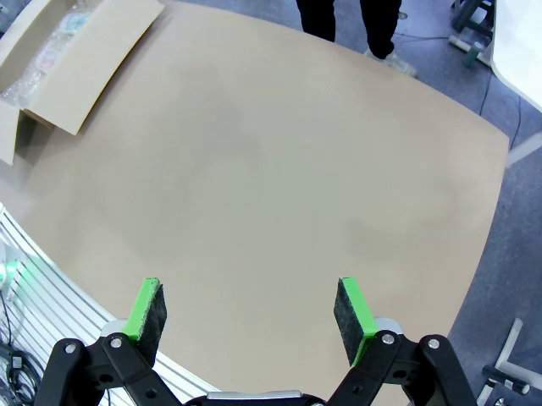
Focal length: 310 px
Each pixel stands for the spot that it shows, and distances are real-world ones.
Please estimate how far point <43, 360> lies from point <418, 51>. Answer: 82.0 inches
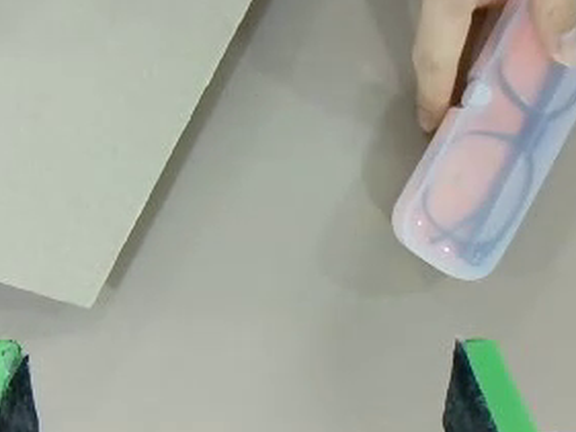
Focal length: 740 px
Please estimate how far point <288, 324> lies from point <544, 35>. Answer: 7.5 inches
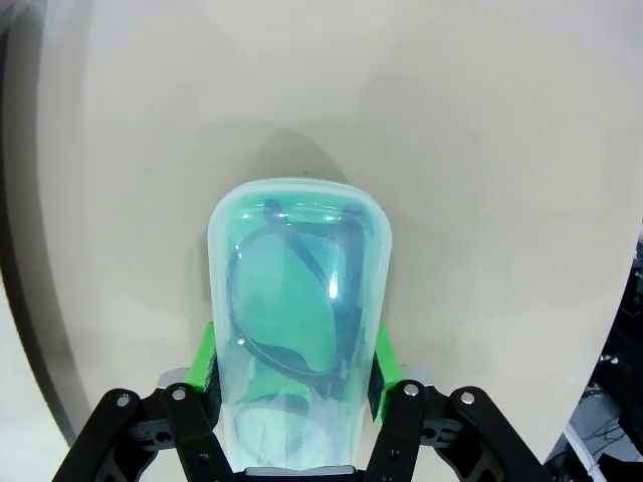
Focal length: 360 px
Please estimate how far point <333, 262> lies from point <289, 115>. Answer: 2.3 inches
